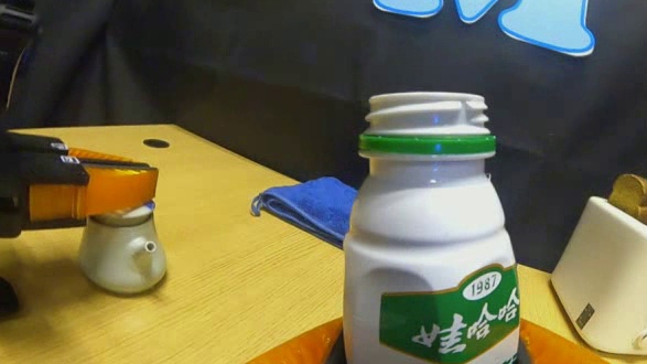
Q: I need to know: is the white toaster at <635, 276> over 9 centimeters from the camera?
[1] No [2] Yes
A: 2
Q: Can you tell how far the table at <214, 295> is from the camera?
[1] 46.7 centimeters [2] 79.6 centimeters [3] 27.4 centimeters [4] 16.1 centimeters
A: 3
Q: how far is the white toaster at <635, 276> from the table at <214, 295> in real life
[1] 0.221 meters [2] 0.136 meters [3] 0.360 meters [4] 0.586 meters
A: 3
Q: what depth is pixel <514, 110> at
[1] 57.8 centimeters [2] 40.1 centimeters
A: 2
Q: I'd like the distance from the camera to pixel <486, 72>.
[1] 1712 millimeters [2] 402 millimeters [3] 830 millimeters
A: 2
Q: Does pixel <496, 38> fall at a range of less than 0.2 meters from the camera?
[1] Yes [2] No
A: 2
